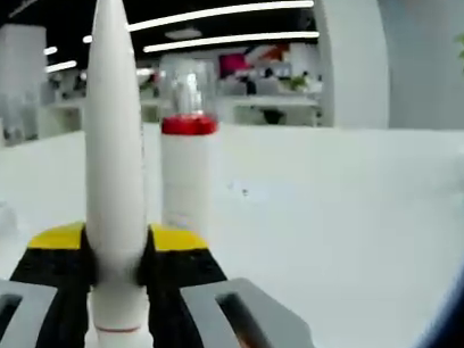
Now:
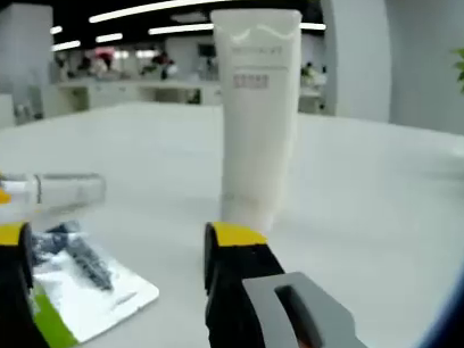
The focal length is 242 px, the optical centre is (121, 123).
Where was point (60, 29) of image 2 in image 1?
[55, 49]
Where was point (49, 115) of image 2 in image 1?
[40, 136]
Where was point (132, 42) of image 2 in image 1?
hidden
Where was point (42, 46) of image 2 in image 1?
[36, 67]
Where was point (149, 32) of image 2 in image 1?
[144, 50]
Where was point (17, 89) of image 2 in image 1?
[11, 110]
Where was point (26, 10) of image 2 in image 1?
[20, 31]
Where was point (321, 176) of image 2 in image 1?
[302, 210]
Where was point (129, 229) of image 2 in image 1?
hidden
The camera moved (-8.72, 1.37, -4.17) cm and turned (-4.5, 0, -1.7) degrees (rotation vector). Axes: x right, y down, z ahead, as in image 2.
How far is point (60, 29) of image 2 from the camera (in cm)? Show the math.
Match in image 1: (55, 49)
Lens distortion: too large to triangulate
Depth: about 505.6 cm
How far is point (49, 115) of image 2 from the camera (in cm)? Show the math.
Match in image 1: (40, 136)
Lens distortion: small
Corrected for the turn = (40, 136) rotated by (4.5, 0, 1.7) degrees = (40, 115)
Disparity in x = 40 - 49 = -9 px, too small to triangulate
Depth: about 392.3 cm
